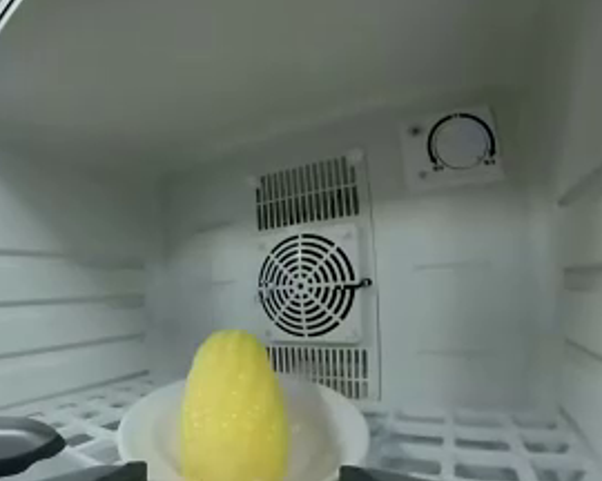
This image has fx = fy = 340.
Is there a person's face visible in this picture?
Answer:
No, there is no face in view.
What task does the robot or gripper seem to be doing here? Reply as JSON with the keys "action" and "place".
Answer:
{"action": "moving a white dish with a yellow corn-like item", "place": "inside a fridge-like compartment"}
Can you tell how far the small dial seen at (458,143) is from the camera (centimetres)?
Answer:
Approx. 23.4 centimeters.
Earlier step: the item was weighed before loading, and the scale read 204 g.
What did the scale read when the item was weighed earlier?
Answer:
204 g
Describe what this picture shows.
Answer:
A yellow corn-like item sits in a white dish inside a white fridge-like compartment with a vented back wall, a dial and a grid shelf.
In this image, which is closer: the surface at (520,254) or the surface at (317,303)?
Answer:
The surface at (520,254).
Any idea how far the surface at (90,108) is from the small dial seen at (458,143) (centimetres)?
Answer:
Approx. 25.9 centimeters.
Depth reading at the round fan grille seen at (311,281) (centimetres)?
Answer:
Approx. 25.9 centimeters.
